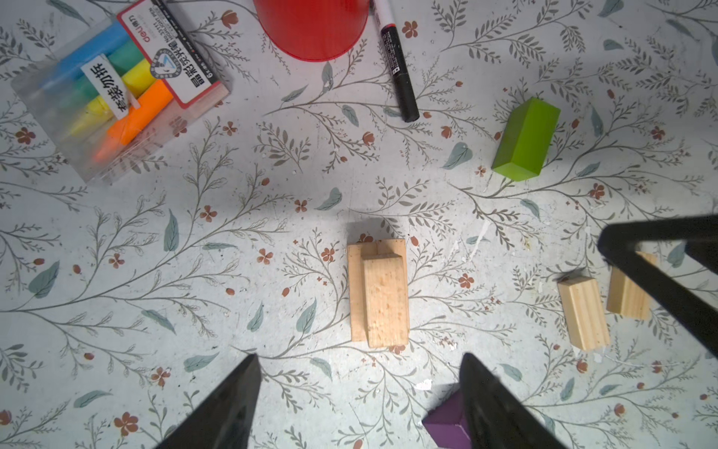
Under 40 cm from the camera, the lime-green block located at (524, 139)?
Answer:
Yep.
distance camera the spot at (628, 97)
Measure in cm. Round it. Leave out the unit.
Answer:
26
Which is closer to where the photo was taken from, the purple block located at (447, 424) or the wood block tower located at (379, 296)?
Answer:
wood block tower
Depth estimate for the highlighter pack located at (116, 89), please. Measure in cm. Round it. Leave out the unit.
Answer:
21
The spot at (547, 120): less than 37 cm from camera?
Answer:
Yep.
